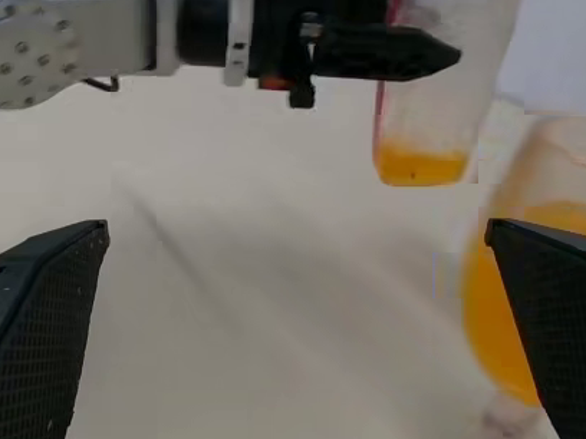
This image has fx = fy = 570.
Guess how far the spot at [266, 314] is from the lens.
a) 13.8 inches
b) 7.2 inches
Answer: a)
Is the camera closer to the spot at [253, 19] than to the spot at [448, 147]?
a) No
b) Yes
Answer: b)
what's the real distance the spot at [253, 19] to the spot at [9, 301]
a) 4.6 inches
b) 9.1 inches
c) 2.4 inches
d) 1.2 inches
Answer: b)
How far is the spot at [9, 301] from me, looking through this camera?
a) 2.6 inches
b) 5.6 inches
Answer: a)
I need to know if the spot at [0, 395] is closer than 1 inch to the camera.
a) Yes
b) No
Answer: b)
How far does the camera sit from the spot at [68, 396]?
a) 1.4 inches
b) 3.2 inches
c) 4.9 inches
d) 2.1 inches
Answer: b)
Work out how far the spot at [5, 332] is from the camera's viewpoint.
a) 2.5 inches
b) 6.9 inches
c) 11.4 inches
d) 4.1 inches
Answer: a)
